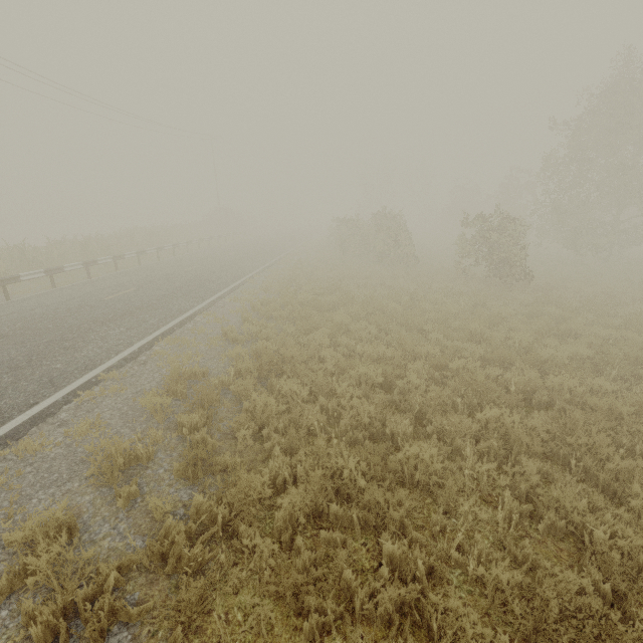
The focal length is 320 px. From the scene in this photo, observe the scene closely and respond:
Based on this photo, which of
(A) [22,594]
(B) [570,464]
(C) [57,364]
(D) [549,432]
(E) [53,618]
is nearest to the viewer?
(E) [53,618]

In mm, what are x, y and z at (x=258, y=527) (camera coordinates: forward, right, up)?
(4016, -784, -2579)

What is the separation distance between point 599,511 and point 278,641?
4.12 metres

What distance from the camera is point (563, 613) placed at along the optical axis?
10.4 ft

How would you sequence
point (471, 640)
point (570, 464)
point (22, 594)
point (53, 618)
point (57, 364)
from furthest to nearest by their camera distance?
point (57, 364), point (570, 464), point (22, 594), point (53, 618), point (471, 640)

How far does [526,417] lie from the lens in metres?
6.21

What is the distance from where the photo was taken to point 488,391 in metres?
6.09

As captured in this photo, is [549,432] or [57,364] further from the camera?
[57,364]

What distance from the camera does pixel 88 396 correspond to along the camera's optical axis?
6.21m

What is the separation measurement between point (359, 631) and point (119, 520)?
117 inches

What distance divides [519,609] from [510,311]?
32.1 ft

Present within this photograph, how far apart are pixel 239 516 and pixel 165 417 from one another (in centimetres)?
249

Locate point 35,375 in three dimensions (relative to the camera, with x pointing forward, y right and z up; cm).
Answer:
(670, -596, -112)

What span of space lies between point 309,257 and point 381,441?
58.6 ft

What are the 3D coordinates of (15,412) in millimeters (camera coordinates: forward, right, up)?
(5574, -5304, -1576)

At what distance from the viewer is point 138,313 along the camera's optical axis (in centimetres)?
1051

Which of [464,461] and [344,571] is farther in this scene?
[464,461]

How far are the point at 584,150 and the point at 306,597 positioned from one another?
25.5 m

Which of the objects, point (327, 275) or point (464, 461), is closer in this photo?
point (464, 461)

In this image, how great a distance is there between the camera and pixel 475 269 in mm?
19625

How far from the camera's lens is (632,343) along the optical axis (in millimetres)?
8297

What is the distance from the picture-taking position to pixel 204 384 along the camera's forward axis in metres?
6.87

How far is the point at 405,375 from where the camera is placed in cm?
747
